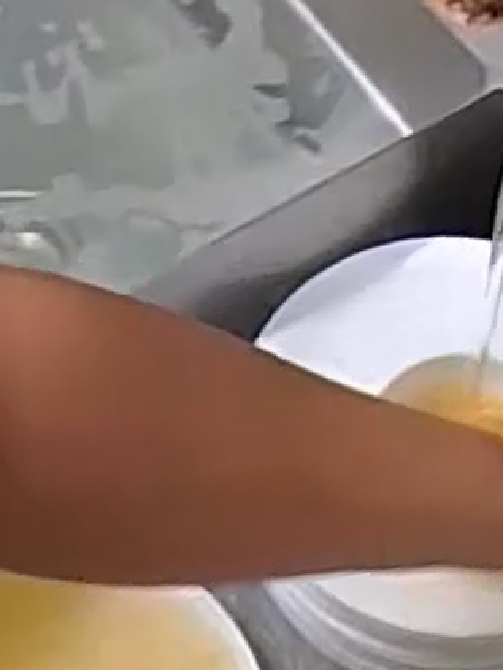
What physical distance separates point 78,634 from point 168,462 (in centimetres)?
34.7

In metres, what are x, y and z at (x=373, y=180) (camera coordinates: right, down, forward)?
(0.067, -0.084, 0.656)

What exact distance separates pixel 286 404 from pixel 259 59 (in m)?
0.508

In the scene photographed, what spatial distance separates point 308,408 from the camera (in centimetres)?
38.6

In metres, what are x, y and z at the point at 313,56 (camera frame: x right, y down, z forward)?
(0.043, -0.190, 0.836)

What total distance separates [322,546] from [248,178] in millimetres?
415

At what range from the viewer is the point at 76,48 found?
842 millimetres

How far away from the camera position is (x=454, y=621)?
23.21 inches

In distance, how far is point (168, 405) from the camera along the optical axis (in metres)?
0.367

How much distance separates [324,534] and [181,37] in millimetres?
551

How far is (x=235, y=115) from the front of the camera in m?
0.824

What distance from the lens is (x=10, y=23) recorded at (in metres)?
0.884

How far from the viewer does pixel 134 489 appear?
0.366 m

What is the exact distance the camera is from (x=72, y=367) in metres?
0.353

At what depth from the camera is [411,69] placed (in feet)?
3.425

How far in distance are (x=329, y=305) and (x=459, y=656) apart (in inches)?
8.24

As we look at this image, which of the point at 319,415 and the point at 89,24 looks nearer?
the point at 319,415

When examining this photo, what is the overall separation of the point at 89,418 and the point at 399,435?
105 millimetres

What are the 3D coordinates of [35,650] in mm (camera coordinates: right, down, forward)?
(-123, 180, 681)
